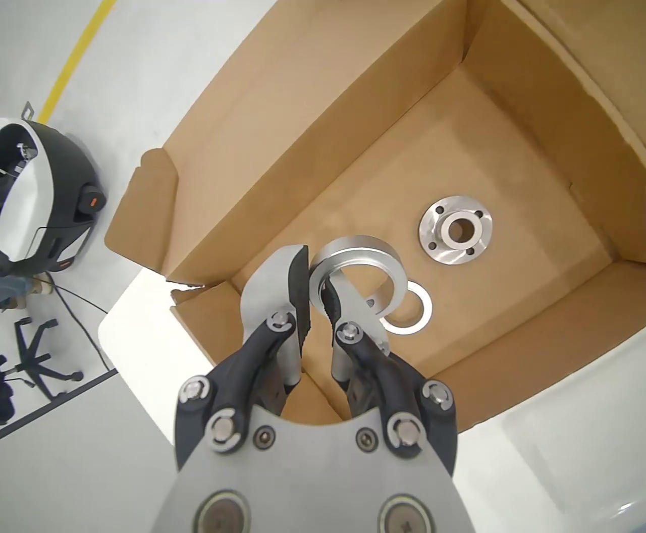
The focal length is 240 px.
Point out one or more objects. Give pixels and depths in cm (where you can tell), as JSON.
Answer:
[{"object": "metal ring", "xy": [353, 249]}, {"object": "flat washer", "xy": [426, 307], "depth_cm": 20.7}, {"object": "flanged hub", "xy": [436, 233], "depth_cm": 19.3}]

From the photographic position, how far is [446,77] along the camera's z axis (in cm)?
18.5

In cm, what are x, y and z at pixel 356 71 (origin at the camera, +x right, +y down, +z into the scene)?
(2.7, -12.7, 14.9)

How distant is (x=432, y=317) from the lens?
0.22 m

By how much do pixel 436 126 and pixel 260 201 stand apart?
0.517ft

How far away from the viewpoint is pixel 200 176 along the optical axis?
0.858 feet

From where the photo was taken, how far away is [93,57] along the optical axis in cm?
105.9

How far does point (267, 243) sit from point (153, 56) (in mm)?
1363

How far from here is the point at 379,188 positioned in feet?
0.70

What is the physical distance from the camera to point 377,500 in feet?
0.16

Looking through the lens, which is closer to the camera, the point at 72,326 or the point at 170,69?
the point at 170,69

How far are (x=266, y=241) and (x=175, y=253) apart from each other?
0.09 metres

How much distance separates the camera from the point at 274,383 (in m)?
0.08

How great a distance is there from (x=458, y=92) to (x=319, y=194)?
0.455 feet

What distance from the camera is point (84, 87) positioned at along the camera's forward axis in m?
1.10

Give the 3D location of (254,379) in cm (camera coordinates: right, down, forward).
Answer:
(-1.7, 3.1, 6.8)

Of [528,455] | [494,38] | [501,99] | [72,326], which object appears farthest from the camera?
[72,326]

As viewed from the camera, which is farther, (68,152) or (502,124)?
(68,152)
